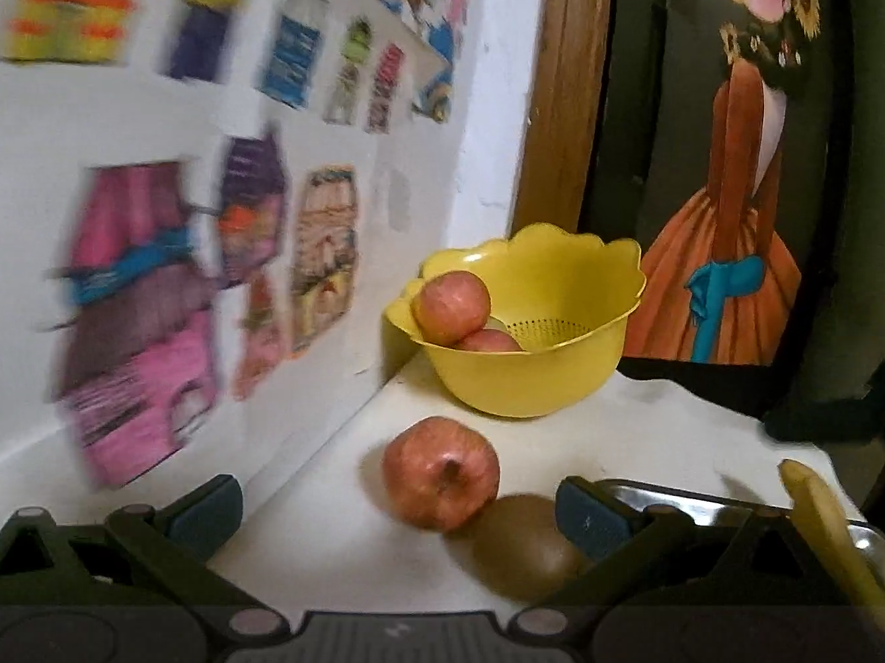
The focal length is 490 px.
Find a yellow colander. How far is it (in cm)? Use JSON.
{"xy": [565, 294], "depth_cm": 46.1}
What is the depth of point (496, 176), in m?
0.524
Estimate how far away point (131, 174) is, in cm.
12.8
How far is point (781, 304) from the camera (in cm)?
88.2
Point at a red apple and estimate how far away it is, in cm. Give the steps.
Position in the image: (440, 467)
Edges: (394, 508), (485, 438)
Span in the image = √((485 - 394)² + (508 - 438)²) = 115 px
Physical span ≈ 6.2 cm
Depth = focal length · physical span / span in the image = 490 · 6.2 / 115 = 26.4 cm
